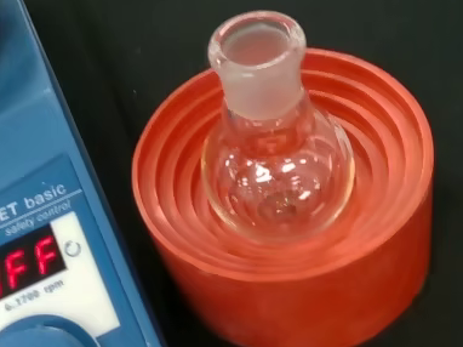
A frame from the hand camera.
Prompt: Toward the red ribbed stand located at (285, 277) in the image: is the round-bottom flask moved up or down?
Response: down

Prompt: Does the round-bottom flask measure under 0.017 meters across? (yes/no)
Response: no

